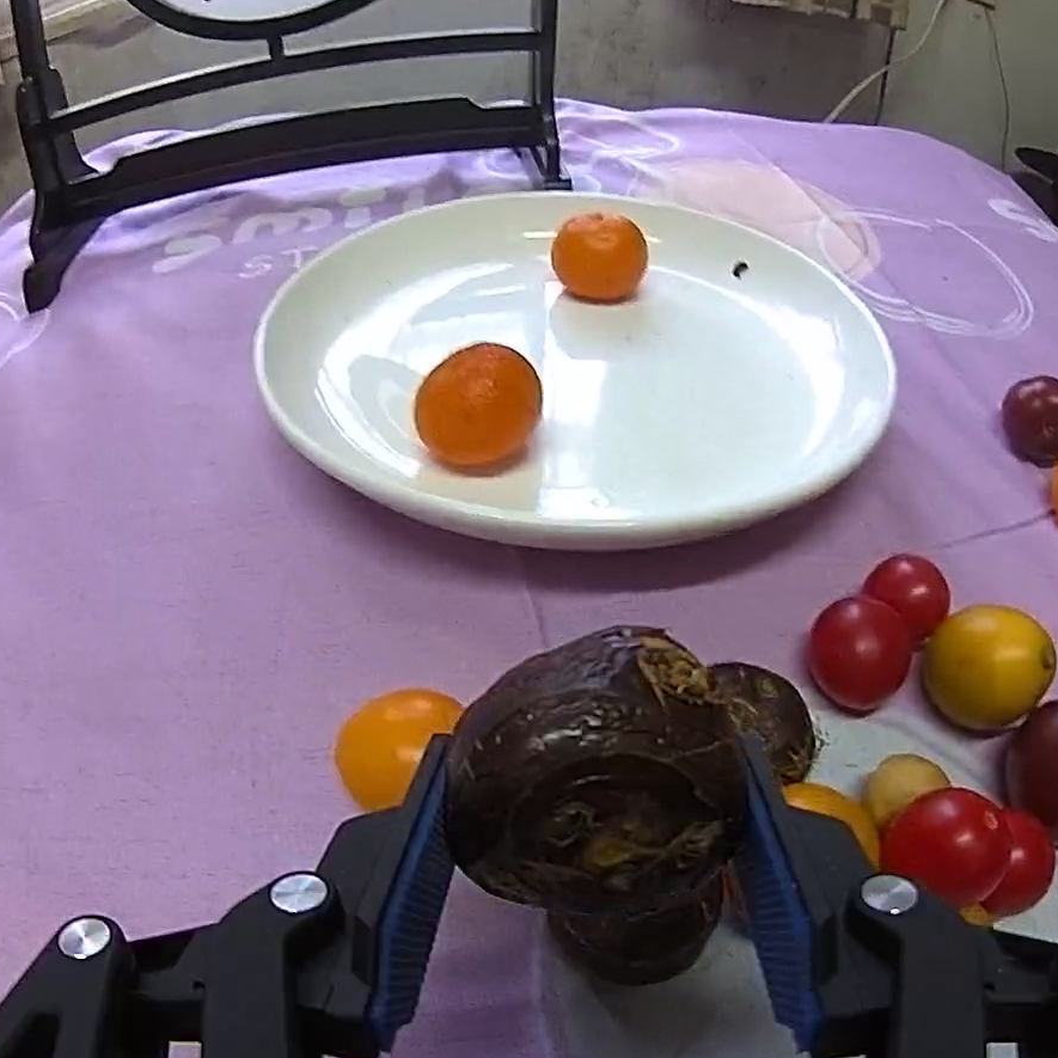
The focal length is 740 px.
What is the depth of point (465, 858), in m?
0.101
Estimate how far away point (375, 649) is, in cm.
20.9
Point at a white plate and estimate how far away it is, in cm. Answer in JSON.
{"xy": [704, 404], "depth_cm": 28.4}
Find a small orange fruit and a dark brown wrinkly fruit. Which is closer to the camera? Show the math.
Small orange fruit: pixel (478, 404), depth ≈ 22.7 cm
Dark brown wrinkly fruit: pixel (598, 788), depth ≈ 9.1 cm
Compare the depths: 9.1 < 22.7
Closer to the camera: dark brown wrinkly fruit
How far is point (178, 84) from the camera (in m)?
0.331
